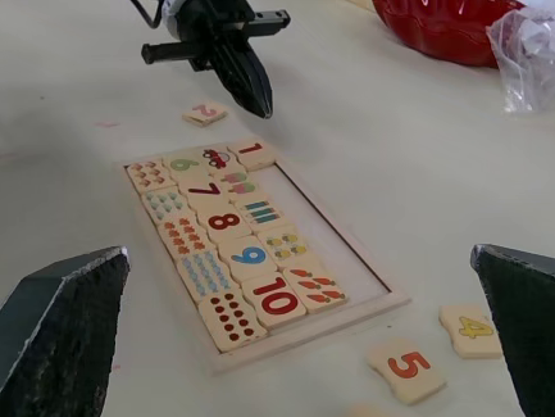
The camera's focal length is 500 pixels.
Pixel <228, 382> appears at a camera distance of 9.5 inches.
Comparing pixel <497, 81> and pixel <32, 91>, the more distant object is pixel <497, 81>.
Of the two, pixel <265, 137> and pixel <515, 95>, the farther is pixel <515, 95>.
